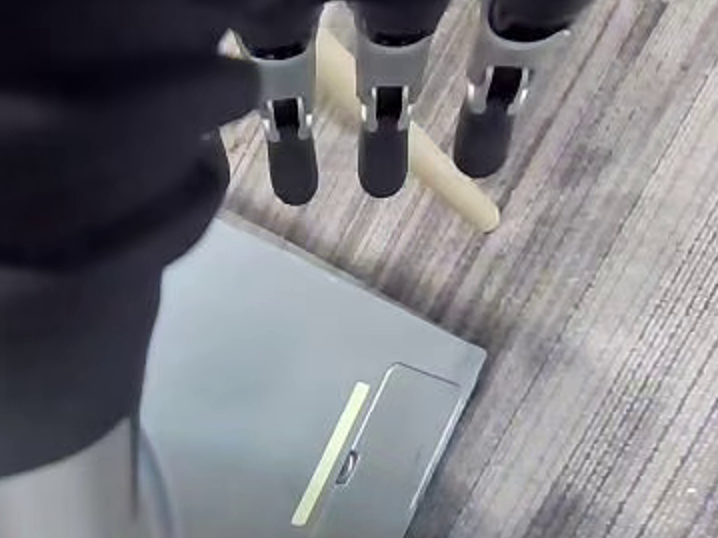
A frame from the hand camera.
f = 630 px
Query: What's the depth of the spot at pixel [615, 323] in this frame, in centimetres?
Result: Depth: 46.4 centimetres.
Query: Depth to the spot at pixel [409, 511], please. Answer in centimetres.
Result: 46.5 centimetres, roughly.
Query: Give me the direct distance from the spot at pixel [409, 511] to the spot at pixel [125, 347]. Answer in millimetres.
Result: Looks like 437 millimetres.
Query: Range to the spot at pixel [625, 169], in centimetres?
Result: It's roughly 49.7 centimetres from the lens.
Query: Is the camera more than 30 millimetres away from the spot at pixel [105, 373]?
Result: Yes.
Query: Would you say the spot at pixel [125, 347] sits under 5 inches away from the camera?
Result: Yes.
